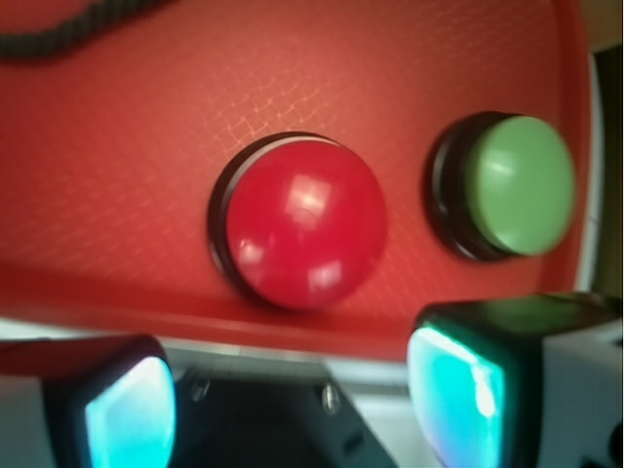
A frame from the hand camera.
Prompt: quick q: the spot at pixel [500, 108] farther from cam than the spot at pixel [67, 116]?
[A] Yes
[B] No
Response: A

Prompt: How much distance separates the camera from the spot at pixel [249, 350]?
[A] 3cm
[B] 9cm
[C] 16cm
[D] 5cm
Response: C

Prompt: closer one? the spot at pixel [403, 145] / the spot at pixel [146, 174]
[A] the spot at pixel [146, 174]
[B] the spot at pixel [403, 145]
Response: A

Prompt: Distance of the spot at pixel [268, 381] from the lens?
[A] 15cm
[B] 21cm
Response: A

